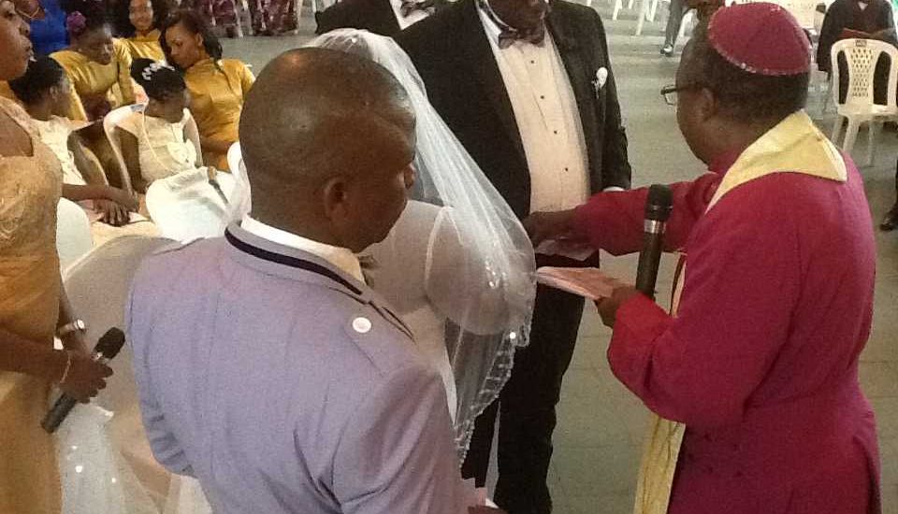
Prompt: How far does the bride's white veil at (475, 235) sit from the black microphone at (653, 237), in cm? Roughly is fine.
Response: 30 cm.

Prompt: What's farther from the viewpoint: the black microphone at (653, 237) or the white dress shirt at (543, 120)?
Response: The white dress shirt.

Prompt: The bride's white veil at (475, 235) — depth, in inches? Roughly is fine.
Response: 88 in.

